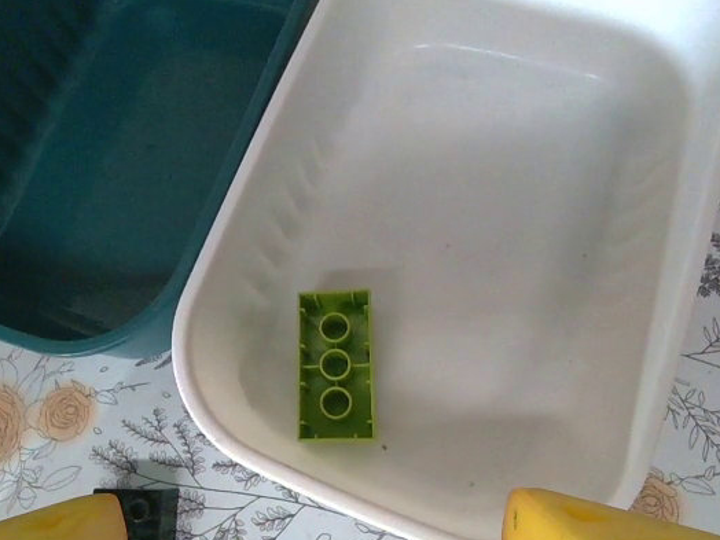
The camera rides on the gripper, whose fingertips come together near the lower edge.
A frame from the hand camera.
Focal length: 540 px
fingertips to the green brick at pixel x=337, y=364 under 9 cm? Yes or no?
no
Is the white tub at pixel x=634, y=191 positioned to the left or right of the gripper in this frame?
right
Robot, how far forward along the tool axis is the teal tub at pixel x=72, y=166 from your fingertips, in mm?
about 236 mm
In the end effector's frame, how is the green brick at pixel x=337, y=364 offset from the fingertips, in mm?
right 12 mm; down 44 mm; forward 128 mm
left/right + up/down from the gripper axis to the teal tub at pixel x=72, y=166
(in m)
left 0.131 m; up 0.021 m
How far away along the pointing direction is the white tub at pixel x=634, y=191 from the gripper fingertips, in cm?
about 17.2 cm
